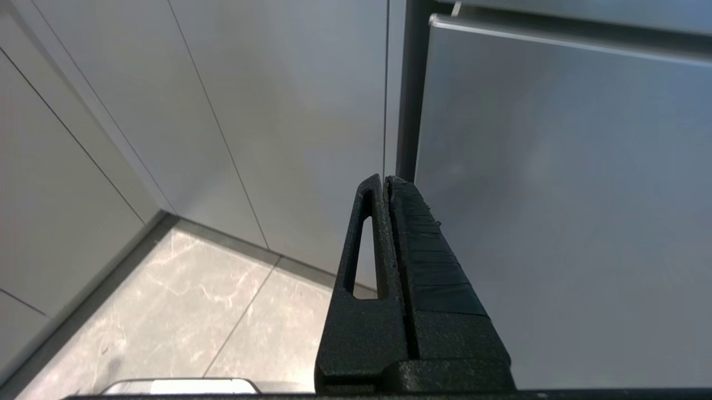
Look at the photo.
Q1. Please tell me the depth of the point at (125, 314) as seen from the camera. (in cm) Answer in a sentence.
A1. In camera coordinates, the point at (125, 314) has a depth of 93.5 centimetres.

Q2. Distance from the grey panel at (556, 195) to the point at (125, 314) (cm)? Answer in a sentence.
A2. The point at (125, 314) and the grey panel at (556, 195) are 104.4 centimetres apart.

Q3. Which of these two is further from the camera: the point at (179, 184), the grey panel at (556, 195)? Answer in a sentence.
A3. Between the grey panel at (556, 195) and the point at (179, 184), the one that lies farther from the camera is the point at (179, 184).

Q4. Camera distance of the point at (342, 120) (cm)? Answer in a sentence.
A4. Along the camera's viewing axis, the point at (342, 120) is 51.4 centimetres out.

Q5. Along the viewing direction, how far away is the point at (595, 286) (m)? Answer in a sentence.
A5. The distance from the camera to the point at (595, 286) is 0.431 metres.

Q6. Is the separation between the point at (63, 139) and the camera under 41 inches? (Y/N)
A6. Y.

